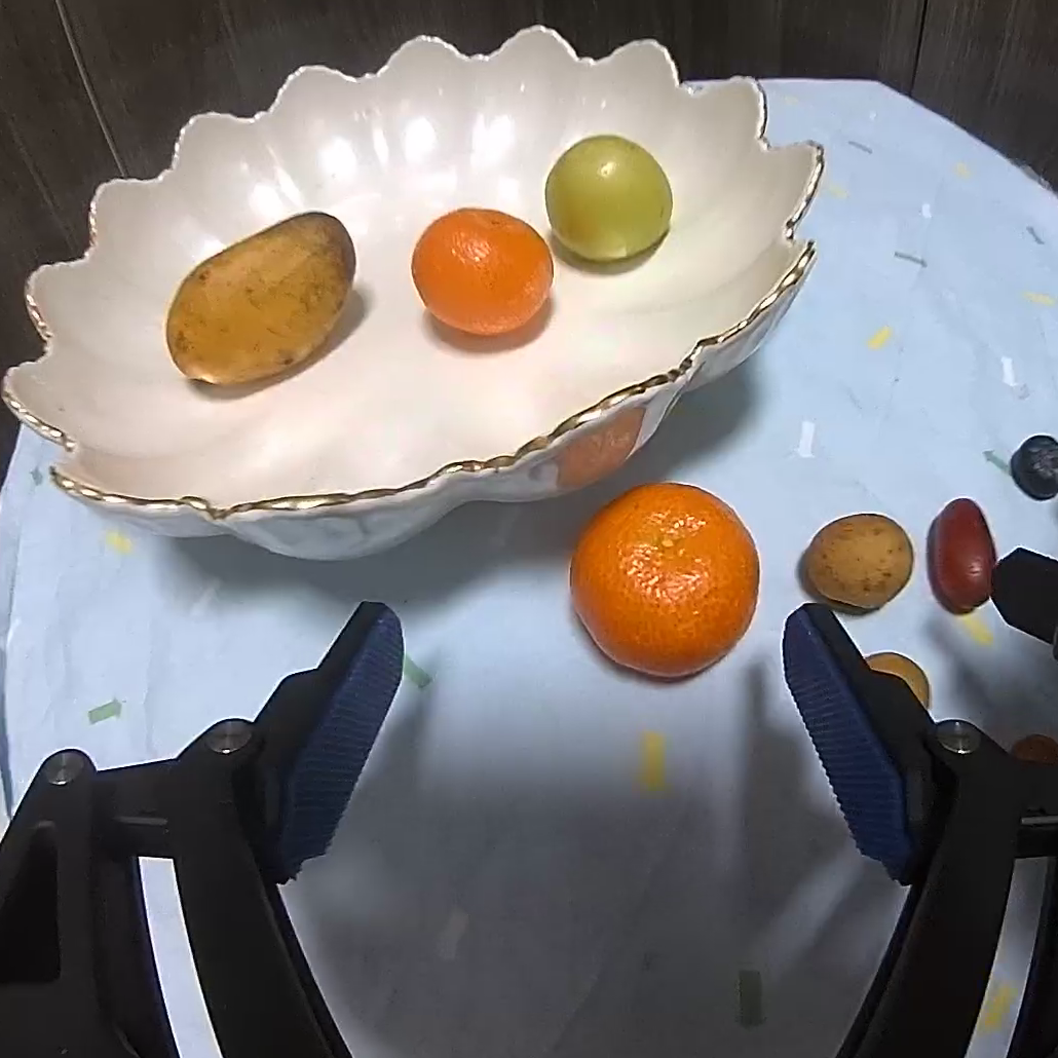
> Someone says the large orange mandarin at (664, 565) is nearer to the camera than the green round fruit at (607, 185). Are they right?
Options: yes | no
yes
> If this photo were converted to a disparity image with closer points shown lighter, which would be darker, the green round fruit at (607, 185) or the large orange mandarin at (664, 565)?
Options: the green round fruit | the large orange mandarin
the green round fruit
> In a left-to-right scan of the image, is the white scalloped bowl at (339, 458) met after or before the midpoint?
Options: after | before
before
> If a hook dragged the white scalloped bowl at (339, 458) horizontally until it lined up with the picture's centre, would it move right or left?
Options: right | left
right
